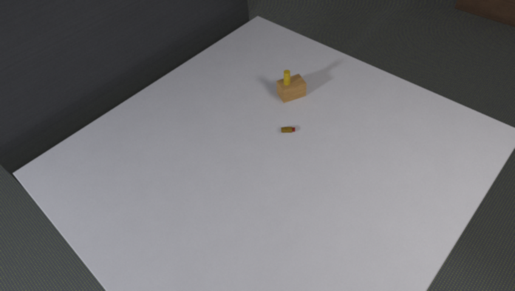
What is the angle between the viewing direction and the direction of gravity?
40°
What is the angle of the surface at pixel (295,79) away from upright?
90°
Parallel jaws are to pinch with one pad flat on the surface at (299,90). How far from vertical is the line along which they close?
90°
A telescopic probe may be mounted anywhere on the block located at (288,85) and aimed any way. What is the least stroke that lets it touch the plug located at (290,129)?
100 mm
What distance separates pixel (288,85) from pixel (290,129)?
136 mm
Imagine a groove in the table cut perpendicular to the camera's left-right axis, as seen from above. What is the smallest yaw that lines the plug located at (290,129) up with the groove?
85°
